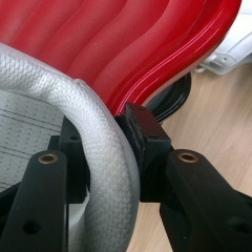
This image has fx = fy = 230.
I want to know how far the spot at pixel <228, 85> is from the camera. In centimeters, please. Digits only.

45.5

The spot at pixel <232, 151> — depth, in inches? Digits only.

17.4

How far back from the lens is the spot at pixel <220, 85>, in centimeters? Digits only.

45.6

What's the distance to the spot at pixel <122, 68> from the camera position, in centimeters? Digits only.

15.4

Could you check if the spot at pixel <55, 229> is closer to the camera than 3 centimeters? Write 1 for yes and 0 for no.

0

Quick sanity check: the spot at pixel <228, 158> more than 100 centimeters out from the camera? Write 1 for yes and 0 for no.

0

